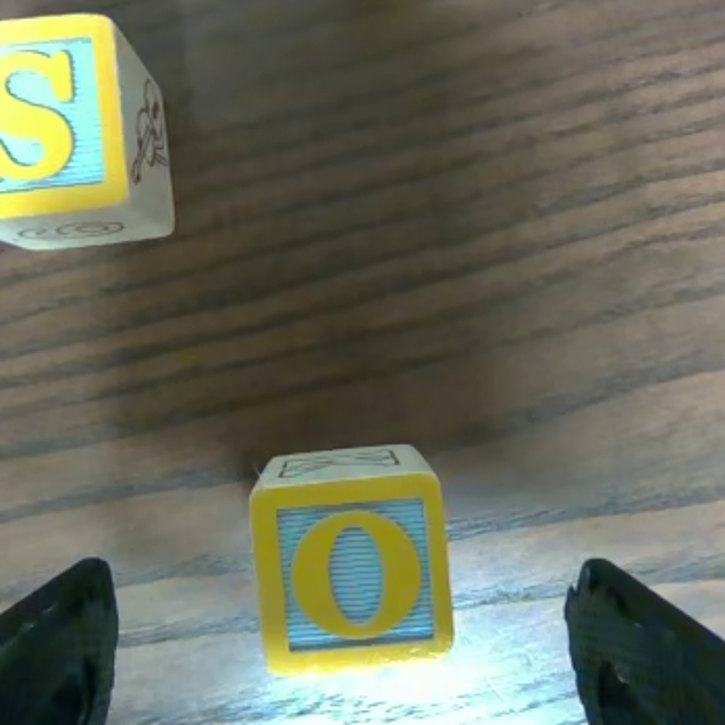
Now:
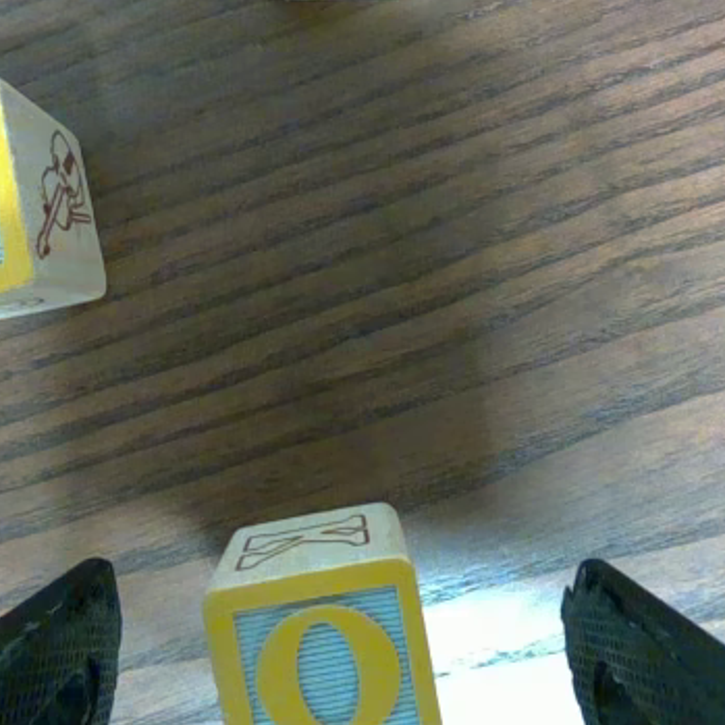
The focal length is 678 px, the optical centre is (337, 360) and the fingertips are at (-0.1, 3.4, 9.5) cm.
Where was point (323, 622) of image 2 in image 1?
[355, 526]
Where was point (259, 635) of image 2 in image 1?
[297, 533]
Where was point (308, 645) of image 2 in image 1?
[341, 545]
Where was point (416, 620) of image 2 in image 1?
[438, 532]
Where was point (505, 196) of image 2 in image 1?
[541, 177]
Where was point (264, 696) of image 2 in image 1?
[298, 589]
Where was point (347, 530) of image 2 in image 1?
[378, 457]
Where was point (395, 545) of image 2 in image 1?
[423, 467]
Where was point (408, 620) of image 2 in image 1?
[431, 531]
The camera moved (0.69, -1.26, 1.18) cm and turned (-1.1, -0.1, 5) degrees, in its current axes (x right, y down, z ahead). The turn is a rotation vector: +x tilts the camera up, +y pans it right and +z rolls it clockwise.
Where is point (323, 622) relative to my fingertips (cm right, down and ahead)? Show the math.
Same point in image 1: (355, 526)
Lens distortion: small
With the camera's turn undone = (355, 526) rotated by (1.1, 0.1, -5) degrees = (370, 510)
Parallax in y = 510 - 622 = -112 px
Pixels from centre = 510 - 360 = 150 px
Depth = (focal length * move down - pixels from centre * move ahead) / parallax = (678 * (-1.26) - 150 * 1.18) / (-112) = (-854.28 - 177) / (-112) = -1031.28 / (-112) = 9.2 cm
Right of the camera = (x - centre x) * depth / focal length = (323 - 337) * 9.2 / 678 = -0.2 cm
Down from the camera = (y - centre y) * depth / focal length = (622 - 360) * 9.2 / 678 = 3.6 cm
Offset = (right, down, depth) - fingertips = (-0.2, 3.6, 9.2) - (-0.1, 3.4, 9.5) = (-0.1, 0.2, -0.3) cm
Would closing now pinch that exact spot? yes
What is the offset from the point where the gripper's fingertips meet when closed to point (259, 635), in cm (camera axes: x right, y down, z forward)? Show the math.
Same point in image 1: (297, 533)
Lens distortion: small
With the camera's turn undone = (297, 533) rotated by (1.1, 0.1, -5) degrees = (313, 522)
Parallax in y = 522 - 635 = -113 px
Pixels from centre = 522 - 360 = 162 px
Depth = (focal length * move down - pixels from centre * move ahead) / parallax = (678 * (-1.26) - 162 * 1.18) / (-113) = (-854.28 - 191.16) / (-113) = -1045.44 / (-113) = 9.3 cm
Right of the camera = (x - centre x) * depth / focal length = (259 - 337) * 9.3 / 678 = -1.1 cm
Down from the camera = (y - centre y) * depth / focal length = (635 - 360) * 9.3 / 678 = 3.8 cm
Offset = (right, down, depth) - fingertips = (-1.1, 3.8, 9.3) - (-0.1, 3.4, 9.5) = (-1.0, 0.4, -0.2) cm
Would closing now pinch that exact spot? yes
